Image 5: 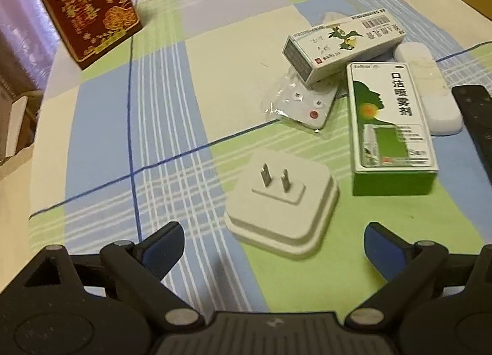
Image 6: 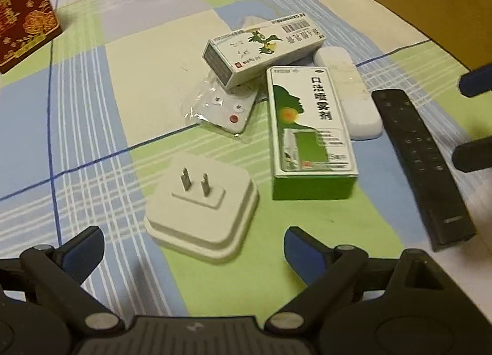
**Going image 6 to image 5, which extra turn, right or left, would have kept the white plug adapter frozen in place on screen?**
right

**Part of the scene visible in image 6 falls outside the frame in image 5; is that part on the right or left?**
right

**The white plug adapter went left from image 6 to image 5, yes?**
no

